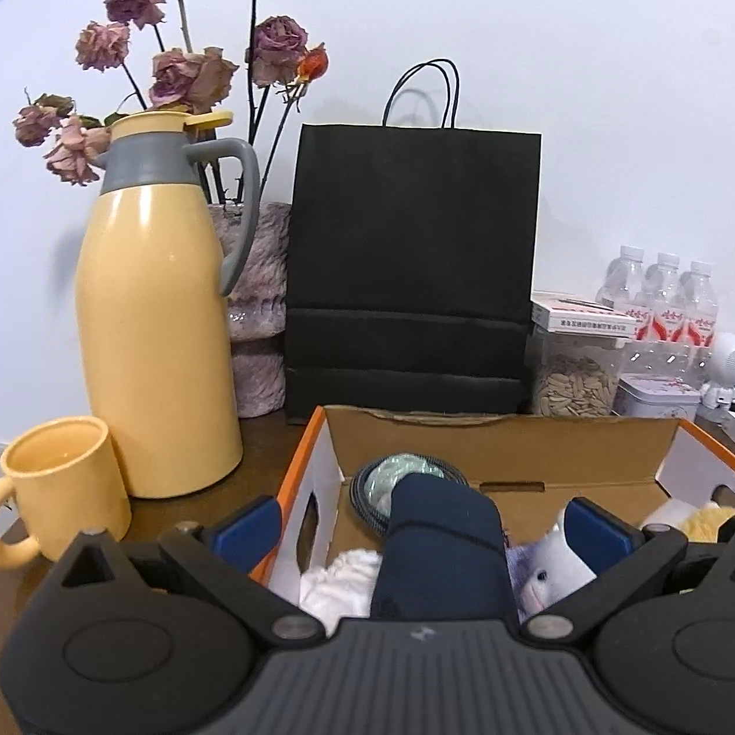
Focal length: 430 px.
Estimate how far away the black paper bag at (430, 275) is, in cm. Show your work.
Real size ≈ 25.2 cm
Endpoints: (286, 268), (532, 280)
Apparent size = √((532 − 286)² + (280 − 268)²) = 246 px
Depth = focal length × real size / apparent size = 430 × 25.2 / 246 = 44.0 cm
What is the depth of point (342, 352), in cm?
44.8
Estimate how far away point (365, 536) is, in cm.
29.7
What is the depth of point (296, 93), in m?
0.262
